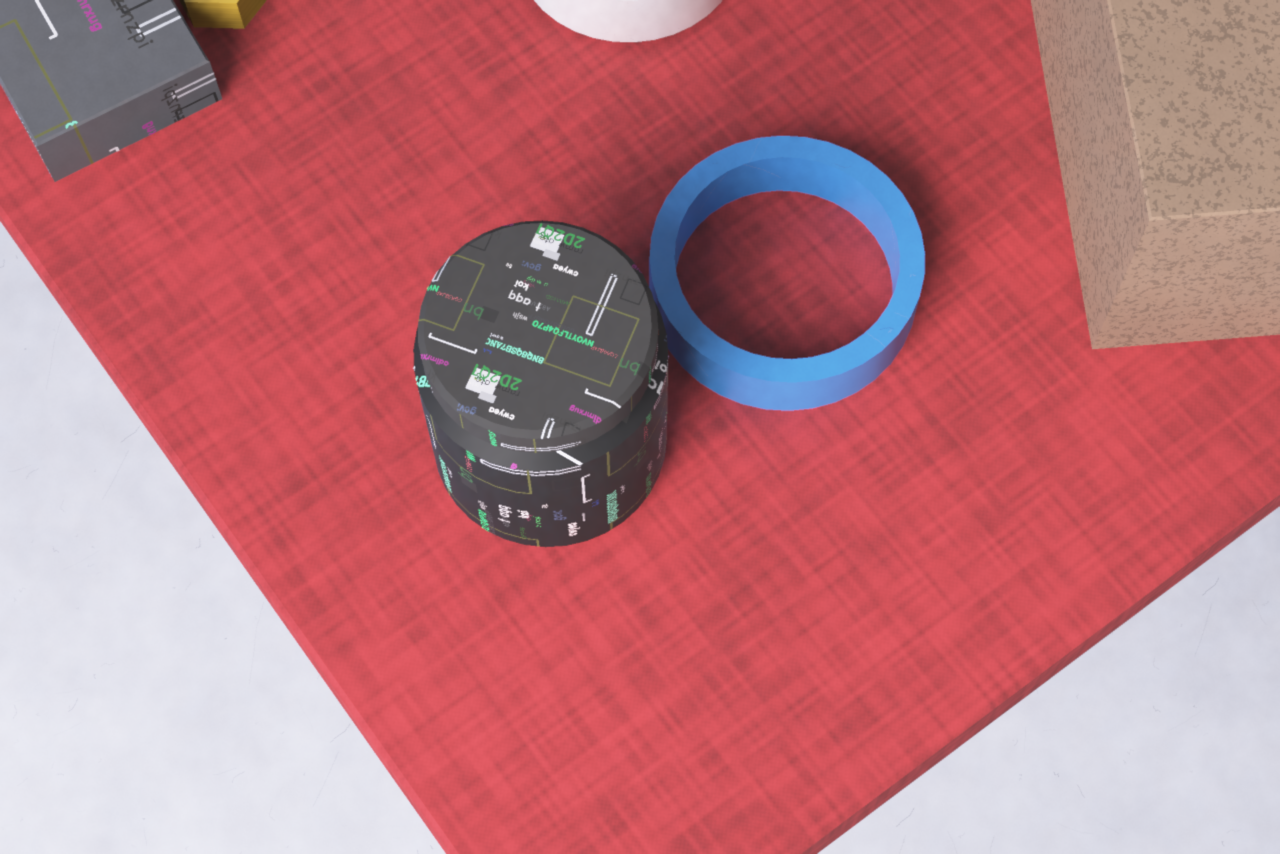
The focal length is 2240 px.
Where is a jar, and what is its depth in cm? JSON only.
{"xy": [543, 382], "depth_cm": 65.9}
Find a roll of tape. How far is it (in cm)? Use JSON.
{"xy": [807, 176], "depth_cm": 77.9}
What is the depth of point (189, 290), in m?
0.777
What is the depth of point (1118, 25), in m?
0.704
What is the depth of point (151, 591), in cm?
164.1
